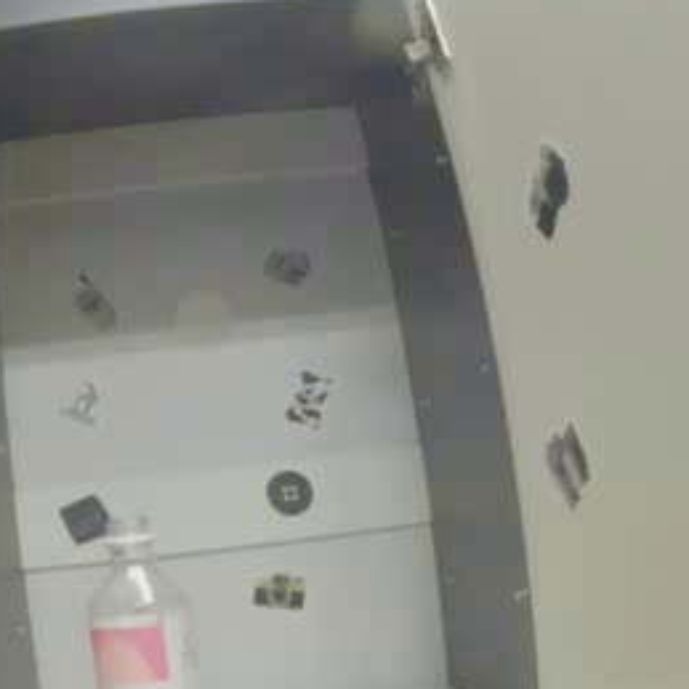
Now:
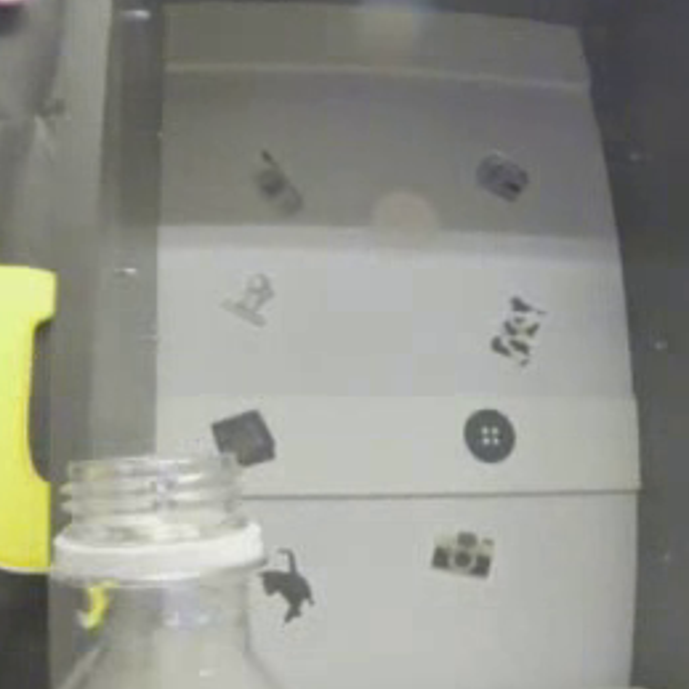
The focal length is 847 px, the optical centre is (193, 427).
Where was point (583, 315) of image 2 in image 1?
[368, 377]
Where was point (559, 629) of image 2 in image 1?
[372, 645]
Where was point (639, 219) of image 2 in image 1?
[407, 288]
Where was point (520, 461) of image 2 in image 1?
[319, 510]
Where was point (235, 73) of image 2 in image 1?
[49, 204]
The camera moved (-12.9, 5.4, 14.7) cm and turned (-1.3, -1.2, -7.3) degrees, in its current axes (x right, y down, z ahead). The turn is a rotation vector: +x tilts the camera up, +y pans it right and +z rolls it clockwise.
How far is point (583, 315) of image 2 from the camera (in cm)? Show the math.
Match in image 1: (368, 377)
Lens distortion: too large to triangulate
Depth by eye ≈ 62.1 cm
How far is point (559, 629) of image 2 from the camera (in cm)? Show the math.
Match in image 1: (372, 645)
Lens distortion: too large to triangulate
Depth by eye ≈ 59.1 cm
